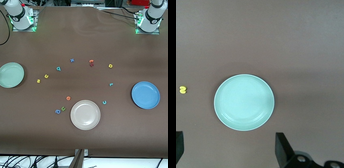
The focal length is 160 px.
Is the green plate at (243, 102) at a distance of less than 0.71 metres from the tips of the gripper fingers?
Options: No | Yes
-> Yes
